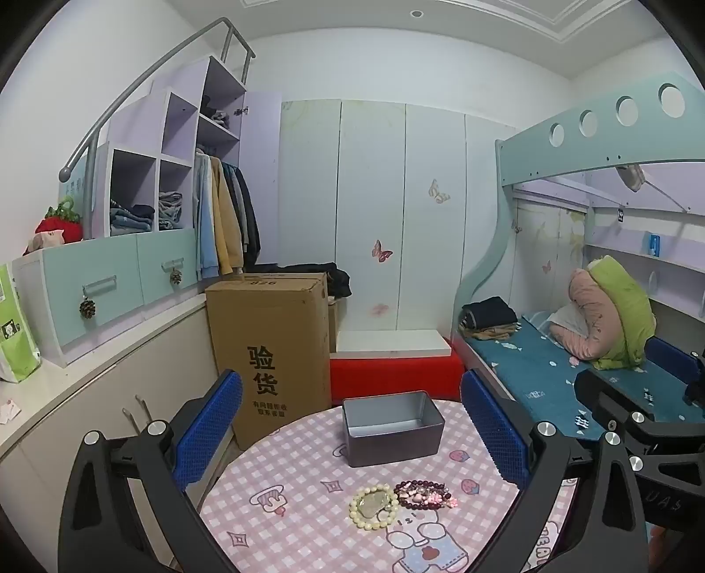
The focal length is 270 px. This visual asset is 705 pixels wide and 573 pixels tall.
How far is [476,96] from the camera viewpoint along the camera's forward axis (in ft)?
4.478

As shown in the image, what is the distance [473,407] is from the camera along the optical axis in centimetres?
9.1

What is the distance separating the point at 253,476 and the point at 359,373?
1126mm

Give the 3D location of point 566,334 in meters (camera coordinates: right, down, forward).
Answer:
(1.250, 0.228, 1.238)

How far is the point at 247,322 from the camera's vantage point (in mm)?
964

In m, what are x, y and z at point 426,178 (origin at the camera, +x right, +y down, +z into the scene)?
(0.445, -0.719, 1.526)

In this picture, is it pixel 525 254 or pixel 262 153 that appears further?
pixel 525 254

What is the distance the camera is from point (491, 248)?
5.228 feet

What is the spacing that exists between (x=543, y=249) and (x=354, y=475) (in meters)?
1.943

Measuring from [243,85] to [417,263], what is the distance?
1.599 metres

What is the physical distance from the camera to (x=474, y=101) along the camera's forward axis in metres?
1.377

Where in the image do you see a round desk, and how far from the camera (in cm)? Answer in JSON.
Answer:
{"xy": [309, 520], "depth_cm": 25.3}

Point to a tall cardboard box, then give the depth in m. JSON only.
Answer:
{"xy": [269, 348], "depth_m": 0.992}

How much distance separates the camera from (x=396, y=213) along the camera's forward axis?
5.193 ft

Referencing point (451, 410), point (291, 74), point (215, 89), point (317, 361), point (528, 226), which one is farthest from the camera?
point (528, 226)

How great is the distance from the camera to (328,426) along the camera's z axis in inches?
17.61

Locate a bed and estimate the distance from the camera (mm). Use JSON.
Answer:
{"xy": [551, 366], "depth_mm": 1090}

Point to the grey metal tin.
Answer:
[392,428]

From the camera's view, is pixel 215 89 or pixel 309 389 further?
pixel 215 89

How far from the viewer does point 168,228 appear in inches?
34.30

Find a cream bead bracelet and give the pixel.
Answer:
[375,507]

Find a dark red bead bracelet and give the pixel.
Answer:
[423, 494]

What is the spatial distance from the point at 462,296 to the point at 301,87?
1737 mm
